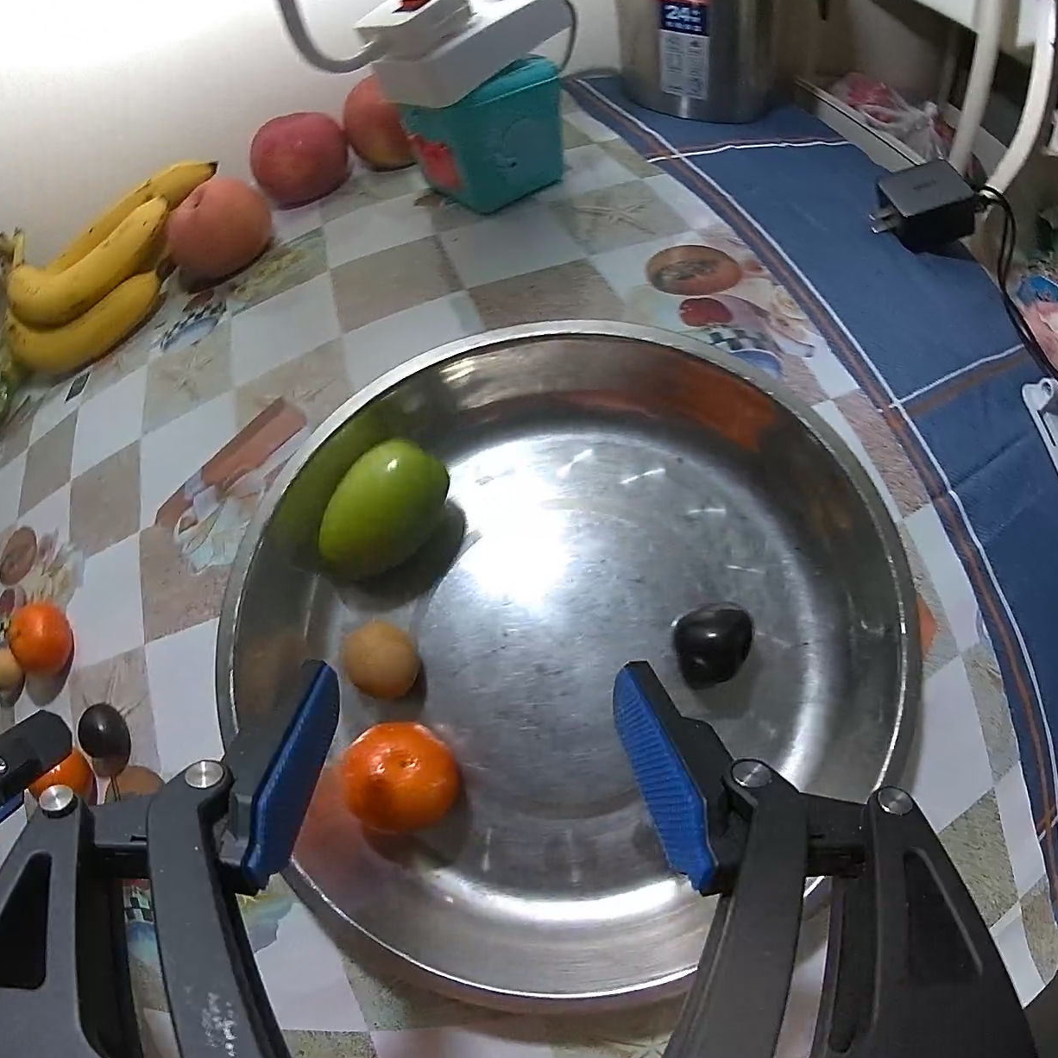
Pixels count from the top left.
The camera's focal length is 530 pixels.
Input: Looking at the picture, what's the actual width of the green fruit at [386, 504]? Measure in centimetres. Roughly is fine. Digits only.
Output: 4
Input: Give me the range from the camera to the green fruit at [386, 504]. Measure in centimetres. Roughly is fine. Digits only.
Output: 17
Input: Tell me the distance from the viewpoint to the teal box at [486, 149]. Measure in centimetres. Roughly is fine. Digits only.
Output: 23
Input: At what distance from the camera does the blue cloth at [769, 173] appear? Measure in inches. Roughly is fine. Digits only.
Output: 10
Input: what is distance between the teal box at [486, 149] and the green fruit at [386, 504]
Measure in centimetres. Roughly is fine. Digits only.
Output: 21
